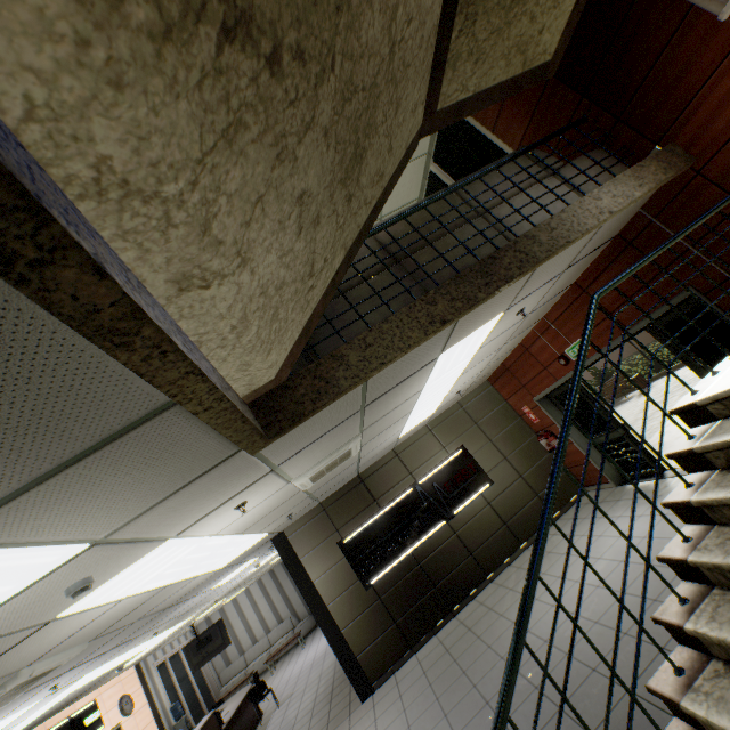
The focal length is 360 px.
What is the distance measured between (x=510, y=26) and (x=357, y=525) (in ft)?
26.3

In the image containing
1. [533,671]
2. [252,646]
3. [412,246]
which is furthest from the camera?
[252,646]

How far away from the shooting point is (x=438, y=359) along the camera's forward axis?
13.2 feet

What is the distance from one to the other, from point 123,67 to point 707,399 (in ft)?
10.7

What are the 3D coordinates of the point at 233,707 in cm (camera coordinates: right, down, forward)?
(-343, 894, 952)

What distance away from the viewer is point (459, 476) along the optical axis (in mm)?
8195

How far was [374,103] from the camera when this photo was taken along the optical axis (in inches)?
88.5

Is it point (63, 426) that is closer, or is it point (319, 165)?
point (63, 426)

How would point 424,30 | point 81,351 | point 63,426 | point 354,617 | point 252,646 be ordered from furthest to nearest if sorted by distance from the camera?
point 252,646
point 354,617
point 424,30
point 63,426
point 81,351

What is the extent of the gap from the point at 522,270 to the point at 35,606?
13.9ft

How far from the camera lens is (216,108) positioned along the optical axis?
1.11 m

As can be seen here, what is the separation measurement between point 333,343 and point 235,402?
137 cm

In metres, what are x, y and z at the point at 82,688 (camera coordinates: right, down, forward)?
(-6.19, 7.09, 8.01)

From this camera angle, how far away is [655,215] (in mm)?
4203

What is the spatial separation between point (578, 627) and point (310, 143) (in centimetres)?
286

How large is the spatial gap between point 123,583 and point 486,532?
675cm

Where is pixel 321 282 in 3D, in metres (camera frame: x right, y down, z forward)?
(-0.31, -0.58, 2.57)

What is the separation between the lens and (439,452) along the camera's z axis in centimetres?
845

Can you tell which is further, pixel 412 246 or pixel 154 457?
pixel 412 246

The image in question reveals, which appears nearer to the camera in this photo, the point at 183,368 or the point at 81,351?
the point at 81,351

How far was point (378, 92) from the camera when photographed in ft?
7.34

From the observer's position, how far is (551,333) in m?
6.55

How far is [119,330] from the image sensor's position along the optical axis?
964mm
